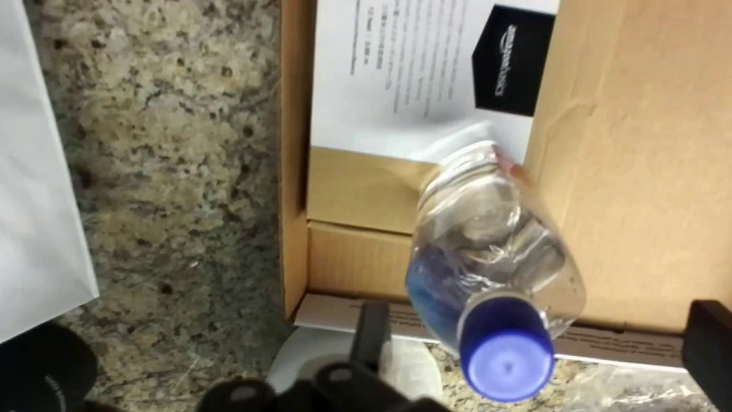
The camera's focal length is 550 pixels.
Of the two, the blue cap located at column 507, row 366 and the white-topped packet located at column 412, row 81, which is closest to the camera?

the blue cap

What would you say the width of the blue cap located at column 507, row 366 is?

0.029m

